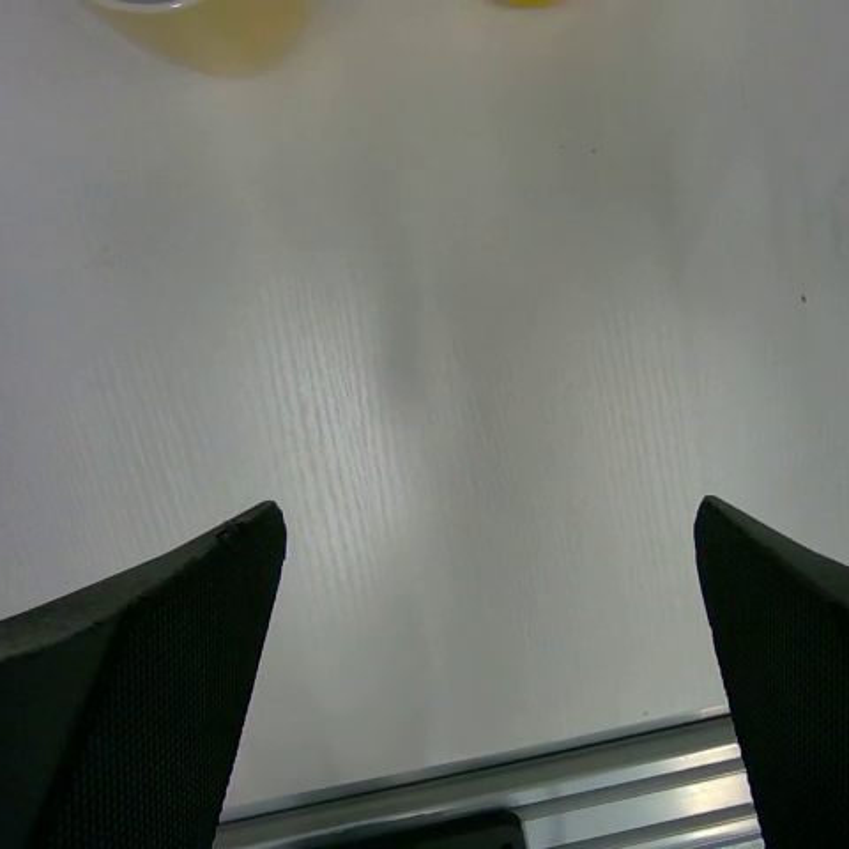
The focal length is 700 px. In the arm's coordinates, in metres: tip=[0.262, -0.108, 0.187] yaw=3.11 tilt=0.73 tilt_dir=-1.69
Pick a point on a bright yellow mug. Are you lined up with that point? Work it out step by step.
Bright yellow mug: pixel (216, 36)
Going straight down, the gripper lands at: (455, 411)
Error right in the image ~ -0.098 m
Error up in the image ~ 0.159 m
Image right, in the arm's axes = (cos(yaw), sin(yaw)) = (cos(3.11), sin(3.11)) = (-1.000, 0.032)
Image up, in the arm's axes = (-sin(yaw), cos(yaw)) = (-0.032, -1.000)
Move = error right * image right + error up * image up = -0.098 * (-1.000, 0.032) + 0.159 * (-0.032, -1.000) = (0.093, -0.162) m
Goal = tip + move = (0.262, -0.108) + (0.093, -0.162) = (0.355, -0.270) m
Length of the move = sqrt(0.093**2 + (-0.162)**2) = 0.187 m
Lined up (within 0.02 m)? 0.187 >= 0.02, so no
